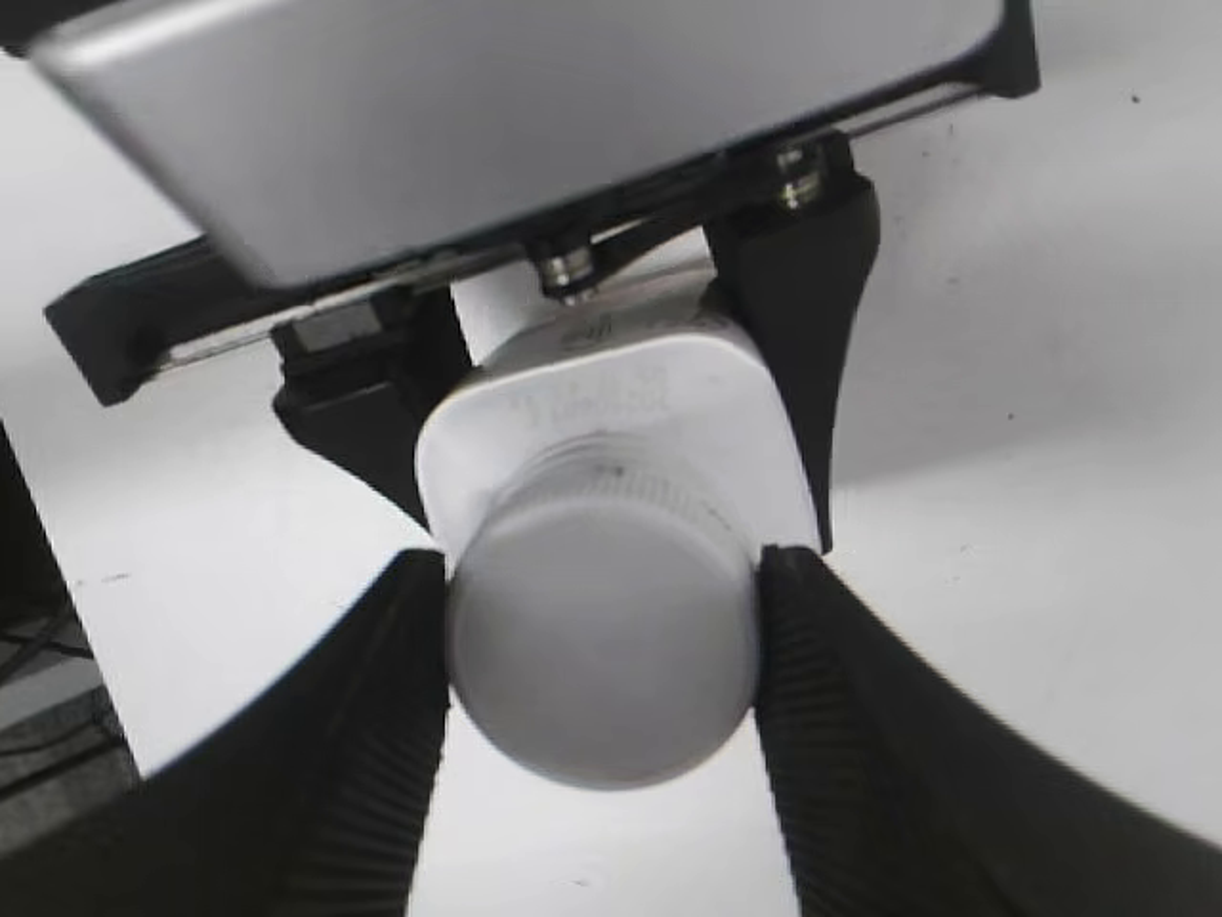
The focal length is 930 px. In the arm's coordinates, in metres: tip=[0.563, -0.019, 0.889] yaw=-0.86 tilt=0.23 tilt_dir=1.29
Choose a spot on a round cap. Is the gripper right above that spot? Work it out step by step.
Round cap: pixel (602, 652)
Spot straight below the gripper: (606, 620)
Error right in the picture: about 0.000 m
Error up in the picture: about 0.000 m
Picture right, in the arm's axes = (cos(yaw), sin(yaw)) = (cos(-0.86), sin(-0.86)) = (0.652, -0.758)
Picture up, in the arm's axes = (-sin(yaw), cos(yaw)) = (0.758, 0.652)
Move = error right * picture right + error up * picture up = 0.000 * (0.652, -0.758) + 0.000 * (0.758, 0.652) = (0.000, 0.000) m
Goal = tip + move = (0.563, -0.019) + (0.000, 0.000) = (0.563, -0.019) m
Distance to move = sqrt(0.000^2 + 0.000^2) = 0.000 m
Lined up (within 0.02 m)? 0.000 < 0.02, so yes
